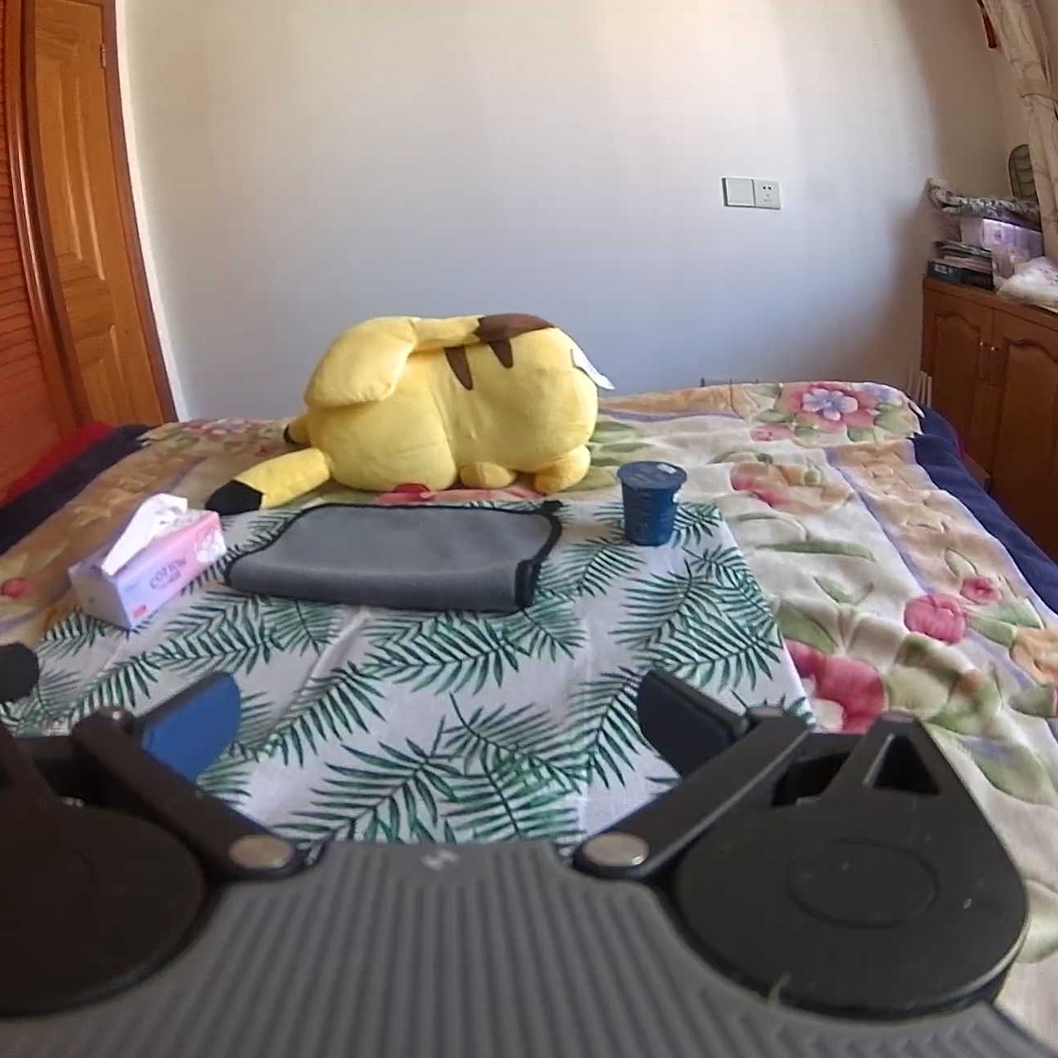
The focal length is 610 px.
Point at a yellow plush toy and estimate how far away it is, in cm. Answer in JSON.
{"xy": [476, 402], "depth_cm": 74.6}
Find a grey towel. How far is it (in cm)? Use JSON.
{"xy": [426, 556], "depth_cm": 57.5}
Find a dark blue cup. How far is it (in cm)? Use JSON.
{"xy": [652, 487], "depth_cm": 53.8}
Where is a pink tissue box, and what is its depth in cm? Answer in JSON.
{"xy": [128, 596], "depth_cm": 51.6}
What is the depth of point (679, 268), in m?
1.50
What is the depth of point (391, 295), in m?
1.73
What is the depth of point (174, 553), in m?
0.57
